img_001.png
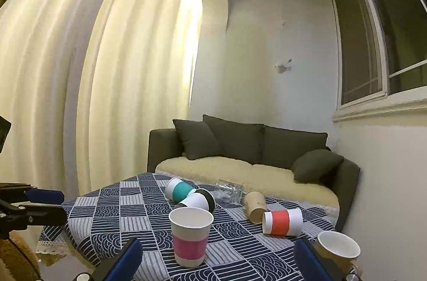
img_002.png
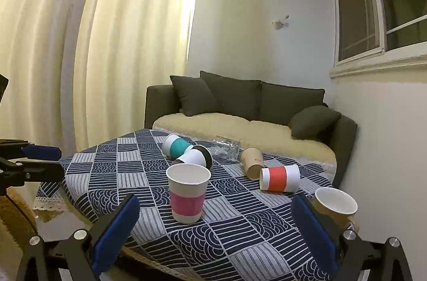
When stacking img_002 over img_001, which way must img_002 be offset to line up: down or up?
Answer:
Down
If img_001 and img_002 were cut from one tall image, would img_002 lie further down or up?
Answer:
Down
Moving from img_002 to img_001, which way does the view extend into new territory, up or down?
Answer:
Up
